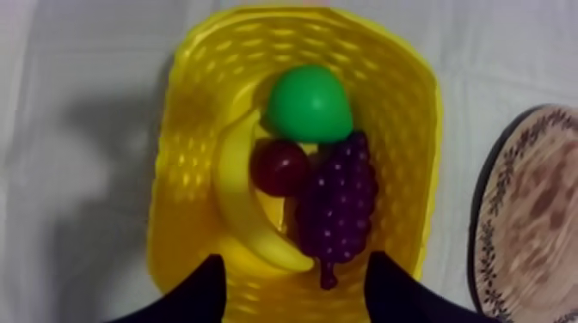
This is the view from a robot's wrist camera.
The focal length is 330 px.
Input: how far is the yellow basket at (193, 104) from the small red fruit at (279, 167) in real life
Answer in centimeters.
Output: 9.3 centimeters
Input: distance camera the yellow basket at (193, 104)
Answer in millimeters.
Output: 254 millimeters
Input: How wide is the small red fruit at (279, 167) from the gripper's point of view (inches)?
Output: 2.0 inches
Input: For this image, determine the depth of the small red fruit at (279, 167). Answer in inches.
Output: 11.5 inches
